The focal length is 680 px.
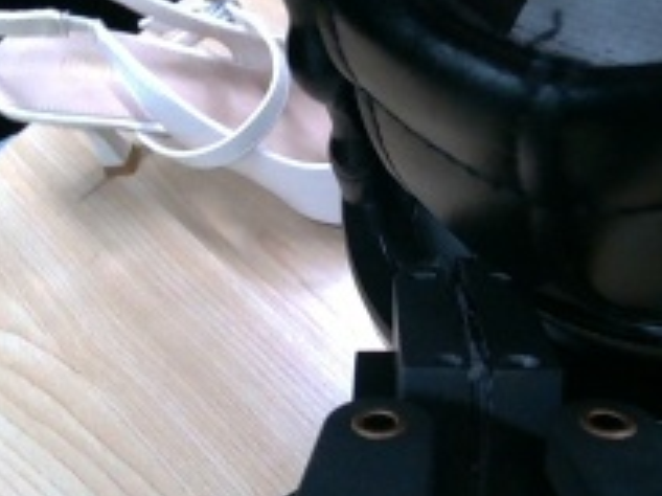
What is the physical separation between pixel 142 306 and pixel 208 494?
0.090 meters

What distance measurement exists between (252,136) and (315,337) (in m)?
0.080

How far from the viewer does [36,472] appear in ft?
0.888

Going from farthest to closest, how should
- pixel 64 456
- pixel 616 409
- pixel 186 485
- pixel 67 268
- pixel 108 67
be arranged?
pixel 67 268
pixel 108 67
pixel 64 456
pixel 186 485
pixel 616 409

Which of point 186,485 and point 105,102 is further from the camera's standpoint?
point 105,102

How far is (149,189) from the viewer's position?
33.3 centimetres

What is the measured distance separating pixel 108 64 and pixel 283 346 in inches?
5.38

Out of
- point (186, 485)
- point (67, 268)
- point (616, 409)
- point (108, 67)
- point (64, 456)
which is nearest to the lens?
point (616, 409)

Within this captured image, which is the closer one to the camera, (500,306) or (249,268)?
(500,306)

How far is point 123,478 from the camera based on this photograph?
258 mm

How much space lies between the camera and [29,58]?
0.961 feet

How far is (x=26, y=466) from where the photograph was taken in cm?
27.3

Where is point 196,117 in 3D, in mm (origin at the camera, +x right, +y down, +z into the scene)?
(-48, -47, 255)

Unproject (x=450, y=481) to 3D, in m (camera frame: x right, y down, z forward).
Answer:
(0.015, 0.028, 0.081)

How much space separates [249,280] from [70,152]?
0.450 feet

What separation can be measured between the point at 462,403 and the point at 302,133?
0.226 meters

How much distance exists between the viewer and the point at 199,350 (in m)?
0.279

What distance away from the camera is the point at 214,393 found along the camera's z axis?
10.49 inches

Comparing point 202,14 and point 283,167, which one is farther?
point 202,14

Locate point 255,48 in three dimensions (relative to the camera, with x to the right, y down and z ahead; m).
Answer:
(-0.030, -0.081, 0.286)

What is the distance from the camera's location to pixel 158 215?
0.323 metres

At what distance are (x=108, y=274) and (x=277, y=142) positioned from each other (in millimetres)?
100

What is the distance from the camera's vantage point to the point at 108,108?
285mm
